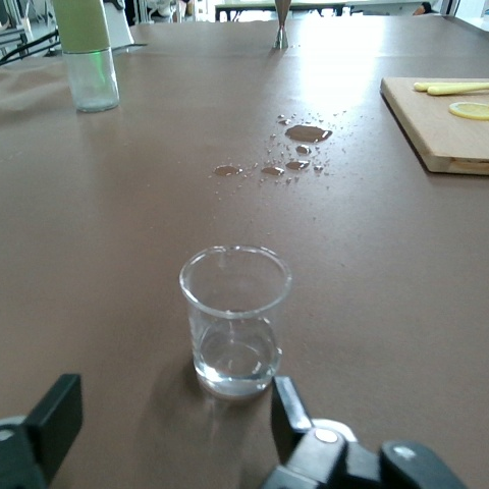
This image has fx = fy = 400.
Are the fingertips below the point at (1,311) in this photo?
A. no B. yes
B

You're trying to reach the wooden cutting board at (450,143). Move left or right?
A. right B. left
A

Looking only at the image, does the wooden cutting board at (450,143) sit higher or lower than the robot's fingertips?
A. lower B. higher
B

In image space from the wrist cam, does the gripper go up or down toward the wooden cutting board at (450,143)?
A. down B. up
B

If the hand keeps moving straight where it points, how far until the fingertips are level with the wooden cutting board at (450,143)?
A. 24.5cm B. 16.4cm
A

